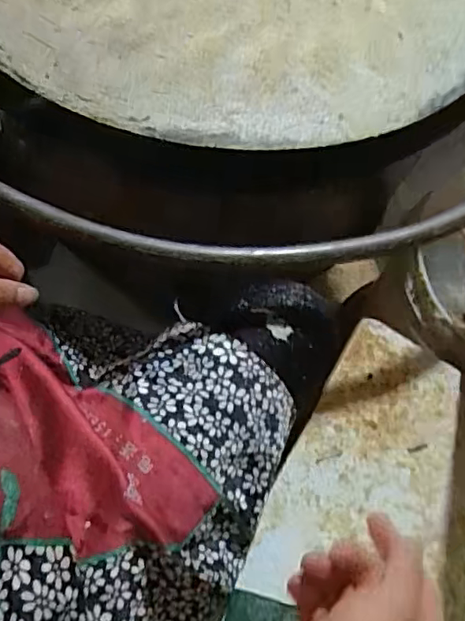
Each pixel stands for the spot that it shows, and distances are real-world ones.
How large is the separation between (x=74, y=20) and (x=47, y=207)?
190mm

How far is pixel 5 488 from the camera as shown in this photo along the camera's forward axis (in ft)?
1.114

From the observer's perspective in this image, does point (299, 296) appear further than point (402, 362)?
No

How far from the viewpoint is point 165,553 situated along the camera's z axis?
421 mm

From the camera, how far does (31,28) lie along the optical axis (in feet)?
1.648

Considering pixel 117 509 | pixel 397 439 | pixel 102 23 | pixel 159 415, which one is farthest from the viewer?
pixel 397 439

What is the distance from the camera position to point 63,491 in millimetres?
418

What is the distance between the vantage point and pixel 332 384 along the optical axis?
58.6cm

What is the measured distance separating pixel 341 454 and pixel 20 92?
0.444 metres

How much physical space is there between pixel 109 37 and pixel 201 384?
1.066 ft

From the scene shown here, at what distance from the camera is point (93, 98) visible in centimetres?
47.4

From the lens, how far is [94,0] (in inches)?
20.08

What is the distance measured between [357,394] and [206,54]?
360 millimetres

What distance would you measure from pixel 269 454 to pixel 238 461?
0.032 m

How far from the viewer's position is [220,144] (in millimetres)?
471

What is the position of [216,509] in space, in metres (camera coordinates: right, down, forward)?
(-0.014, 0.155, 0.465)

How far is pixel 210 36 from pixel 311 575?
450mm

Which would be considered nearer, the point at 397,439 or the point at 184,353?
the point at 184,353

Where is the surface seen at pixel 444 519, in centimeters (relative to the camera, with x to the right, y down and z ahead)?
(19.6, 19.2, 56.3)

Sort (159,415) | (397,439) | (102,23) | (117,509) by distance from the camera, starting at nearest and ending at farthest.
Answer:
(117,509)
(159,415)
(102,23)
(397,439)

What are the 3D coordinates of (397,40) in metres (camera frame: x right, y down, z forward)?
(0.161, -0.264, 0.547)

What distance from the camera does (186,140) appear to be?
0.468 meters

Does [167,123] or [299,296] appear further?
[299,296]
